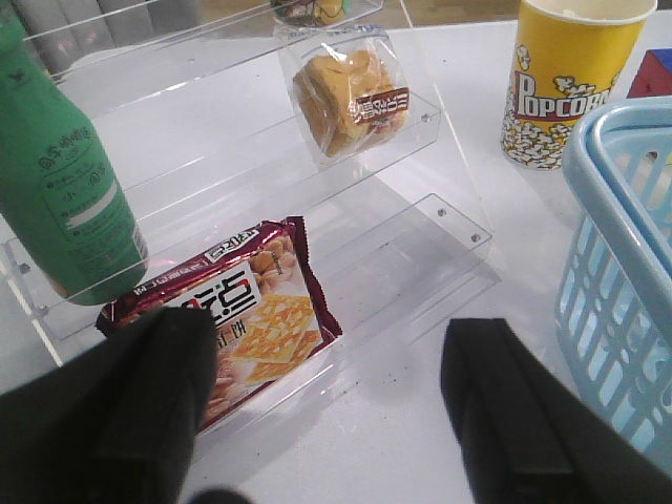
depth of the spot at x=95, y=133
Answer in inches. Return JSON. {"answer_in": 11.7}
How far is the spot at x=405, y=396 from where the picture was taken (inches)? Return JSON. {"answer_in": 15.9}
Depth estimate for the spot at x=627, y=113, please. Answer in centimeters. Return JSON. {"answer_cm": 33.4}
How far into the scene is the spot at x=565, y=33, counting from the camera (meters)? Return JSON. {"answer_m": 0.459}
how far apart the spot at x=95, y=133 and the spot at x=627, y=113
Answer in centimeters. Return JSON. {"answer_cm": 32.8}
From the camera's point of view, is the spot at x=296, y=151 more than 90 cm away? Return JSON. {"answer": false}
